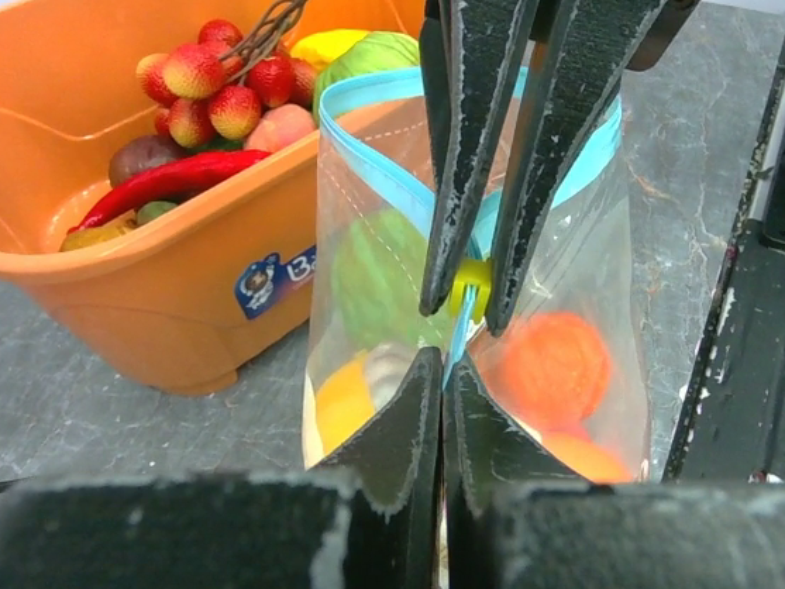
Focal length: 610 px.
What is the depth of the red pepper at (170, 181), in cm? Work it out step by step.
True size ≈ 13.2 cm
Endpoints: (91, 208), (263, 151)
Size in the image = √((263 - 91)² + (208 - 151)²) = 181 px
Depth = focal length · true size / size in the image = 610 · 13.2 / 181 = 44.5 cm
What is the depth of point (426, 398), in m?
0.11
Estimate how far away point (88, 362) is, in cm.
43.0
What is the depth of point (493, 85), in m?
0.11
